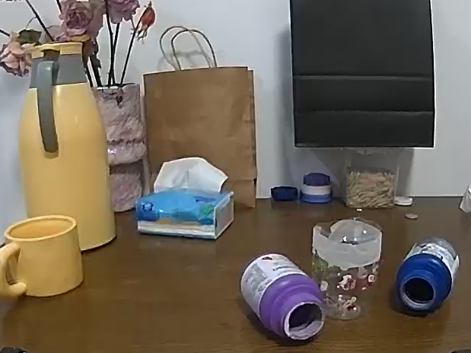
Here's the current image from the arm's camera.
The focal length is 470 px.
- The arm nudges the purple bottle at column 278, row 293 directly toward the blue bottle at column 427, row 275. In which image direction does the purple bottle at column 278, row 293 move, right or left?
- right
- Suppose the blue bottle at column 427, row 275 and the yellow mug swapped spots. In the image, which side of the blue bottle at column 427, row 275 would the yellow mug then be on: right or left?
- right
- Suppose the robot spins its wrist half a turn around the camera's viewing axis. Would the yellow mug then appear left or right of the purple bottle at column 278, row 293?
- right
